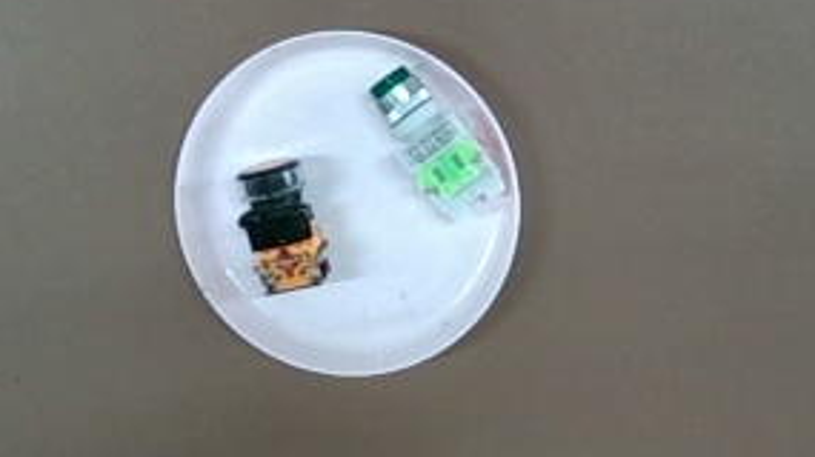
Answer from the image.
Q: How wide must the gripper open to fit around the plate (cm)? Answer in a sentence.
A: The plate measures 18.3 centimeters across.
